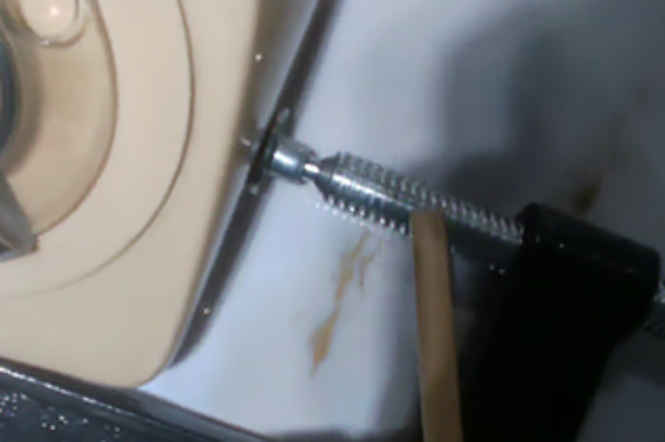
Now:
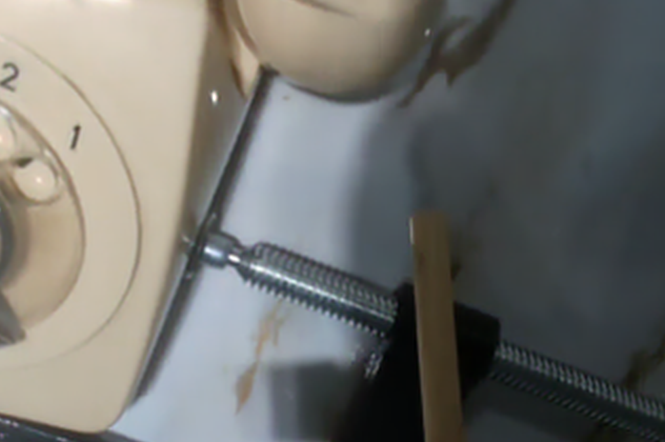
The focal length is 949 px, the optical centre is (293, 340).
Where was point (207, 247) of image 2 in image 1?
[277, 151]
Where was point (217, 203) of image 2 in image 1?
[290, 97]
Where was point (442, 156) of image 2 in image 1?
[577, 46]
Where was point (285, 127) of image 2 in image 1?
[374, 8]
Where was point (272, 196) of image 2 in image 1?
[358, 96]
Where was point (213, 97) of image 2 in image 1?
out of view
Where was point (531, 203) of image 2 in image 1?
out of view
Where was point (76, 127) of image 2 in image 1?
out of view
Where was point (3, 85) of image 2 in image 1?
out of view
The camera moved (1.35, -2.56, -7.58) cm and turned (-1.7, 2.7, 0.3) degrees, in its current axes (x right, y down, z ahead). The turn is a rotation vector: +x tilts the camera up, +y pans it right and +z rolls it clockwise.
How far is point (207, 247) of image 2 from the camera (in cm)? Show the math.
In image 1: (277, 151)
Lens distortion: small
Without the rotation = (277, 151) rotated by (1.7, -2.7, -0.3) degrees = (231, 121)
Disparity in y = 121 - 247 = -126 px
Pixels from centre = 121 - 340 = -219 px
Depth = (focal length · move down - pixels from centre · move ahead) / disparity = (949 · (-2.56) - (-219) · (-7.58)) / (-126) = (-2429.44 - 1660.02) / (-126) = -4089.46 / (-126) = 32.5 cm
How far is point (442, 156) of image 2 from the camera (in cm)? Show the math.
In image 1: (577, 46)
Lens distortion: small
Without the rotation = (577, 46) rotated by (1.7, -2.7, -0.3) degrees = (530, 17)
Disparity in y = 17 - 156 = -139 px
Pixels from centre = 17 - 340 = -323 px
Depth = (focal length · move down - pixels from centre · move ahead) / disparity = (949 · (-2.56) - (-323) · (-7.58)) / (-139) = (-2429.44 - 2448.34) / (-139) = -4877.78 / (-139) = 35.1 cm
